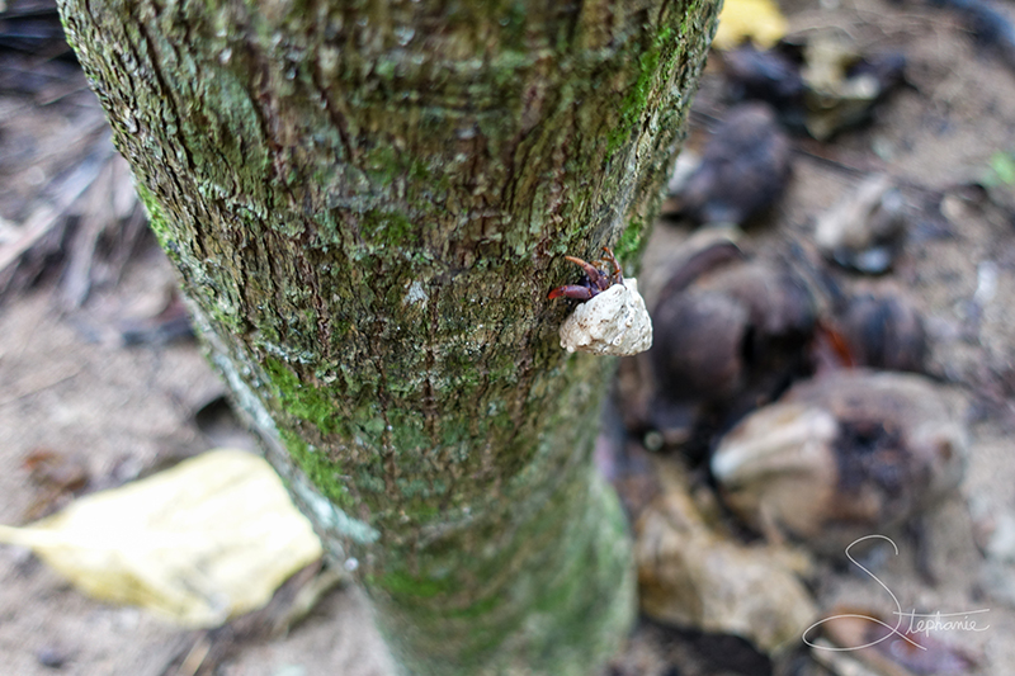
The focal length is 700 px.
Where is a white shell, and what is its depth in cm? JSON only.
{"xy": [609, 324], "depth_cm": 17.5}
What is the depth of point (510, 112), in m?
0.148
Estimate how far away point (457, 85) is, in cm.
14.2
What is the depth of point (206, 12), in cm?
13.9
